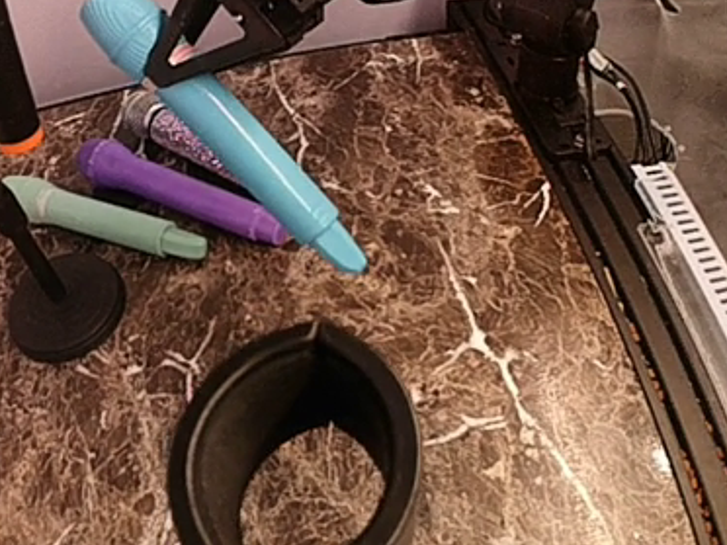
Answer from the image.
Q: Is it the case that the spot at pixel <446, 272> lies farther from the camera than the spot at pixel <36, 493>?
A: yes
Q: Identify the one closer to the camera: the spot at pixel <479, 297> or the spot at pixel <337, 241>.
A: the spot at pixel <337, 241>
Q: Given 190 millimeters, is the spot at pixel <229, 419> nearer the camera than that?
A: yes
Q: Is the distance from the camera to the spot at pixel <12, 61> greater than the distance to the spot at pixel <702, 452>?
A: no
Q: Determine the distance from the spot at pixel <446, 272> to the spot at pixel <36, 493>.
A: 363 millimeters
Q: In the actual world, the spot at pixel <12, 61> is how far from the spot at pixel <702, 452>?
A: 527 millimeters
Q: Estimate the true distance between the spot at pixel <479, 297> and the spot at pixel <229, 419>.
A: 423 millimeters
